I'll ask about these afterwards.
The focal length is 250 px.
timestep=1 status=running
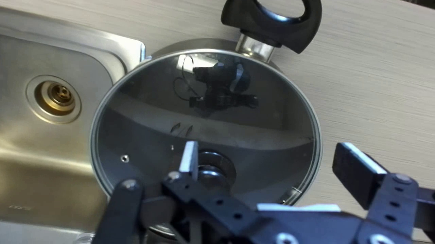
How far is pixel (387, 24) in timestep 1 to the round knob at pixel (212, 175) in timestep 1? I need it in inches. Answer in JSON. {"result_in": 11.1}
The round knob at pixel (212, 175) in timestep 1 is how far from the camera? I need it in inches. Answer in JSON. {"result_in": 8.8}
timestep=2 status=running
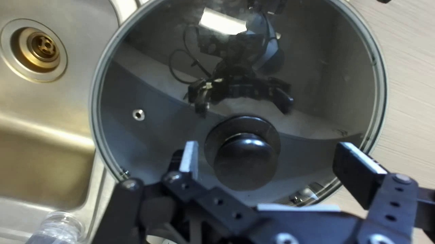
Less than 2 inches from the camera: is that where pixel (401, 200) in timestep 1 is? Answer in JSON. {"result": false}
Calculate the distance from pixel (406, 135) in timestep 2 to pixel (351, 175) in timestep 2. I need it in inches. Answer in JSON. {"result_in": 11.0}
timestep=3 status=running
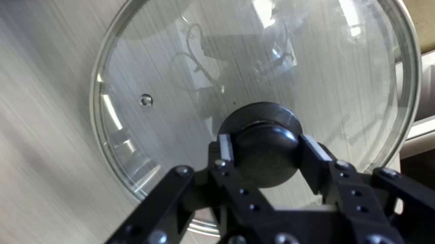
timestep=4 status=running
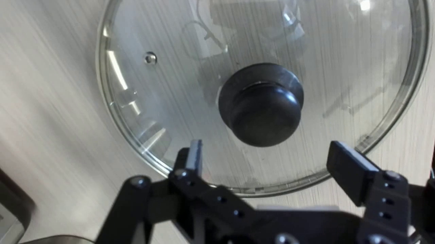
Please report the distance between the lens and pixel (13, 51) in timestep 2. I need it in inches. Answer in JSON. {"result_in": 17.6}
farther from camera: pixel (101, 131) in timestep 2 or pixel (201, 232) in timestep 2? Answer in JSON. {"result": "pixel (101, 131) in timestep 2"}
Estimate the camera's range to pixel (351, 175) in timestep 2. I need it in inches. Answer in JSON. {"result_in": 5.6}
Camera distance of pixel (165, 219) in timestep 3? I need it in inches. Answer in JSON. {"result_in": 3.5}
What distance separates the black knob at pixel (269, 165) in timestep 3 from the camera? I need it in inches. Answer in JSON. {"result_in": 5.9}
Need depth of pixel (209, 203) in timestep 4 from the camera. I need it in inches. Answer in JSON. {"result_in": 3.6}
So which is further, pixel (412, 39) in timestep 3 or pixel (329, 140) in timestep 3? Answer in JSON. {"result": "pixel (329, 140) in timestep 3"}
